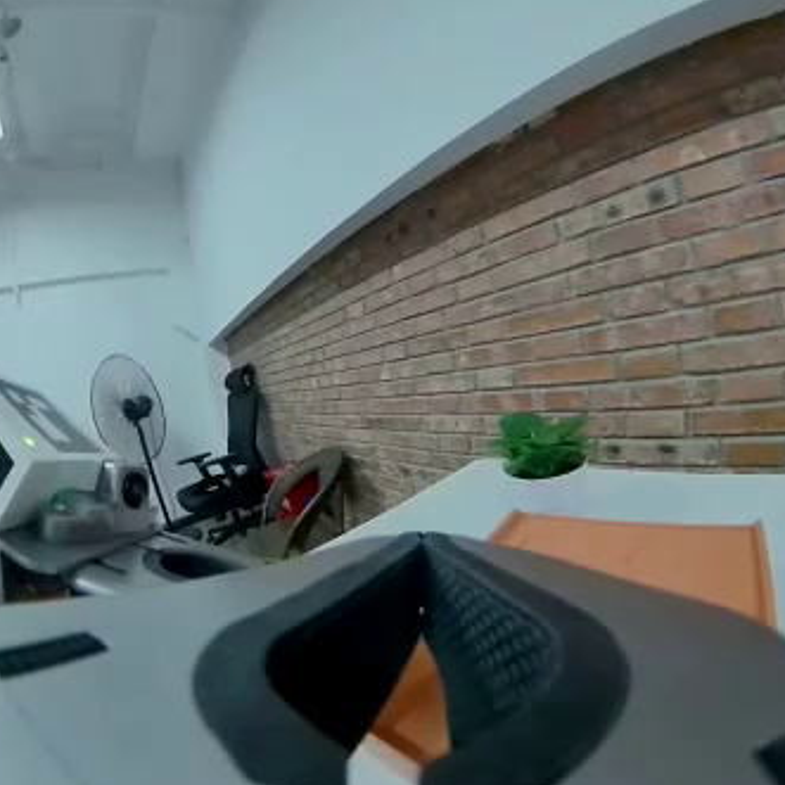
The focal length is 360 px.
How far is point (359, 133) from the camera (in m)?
0.905
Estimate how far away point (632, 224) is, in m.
0.592
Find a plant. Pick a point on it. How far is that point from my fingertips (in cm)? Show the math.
Where the fingertips would meet: at (398, 528), depth: about 10.7 cm
Plant: at (541, 447), depth: about 41.0 cm
Ahead = object depth - fingertip depth = 41.0 - 10.7 = 30.3 cm
Right of the fingertips: about 15.2 cm
Down from the fingertips: about 5.1 cm
Distance = sqrt(ahead^2 + right^2 + down^2) = sqrt(30.3^2 + 15.2^2 + 5.1^2) = 34.3 cm
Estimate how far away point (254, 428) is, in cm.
220.1
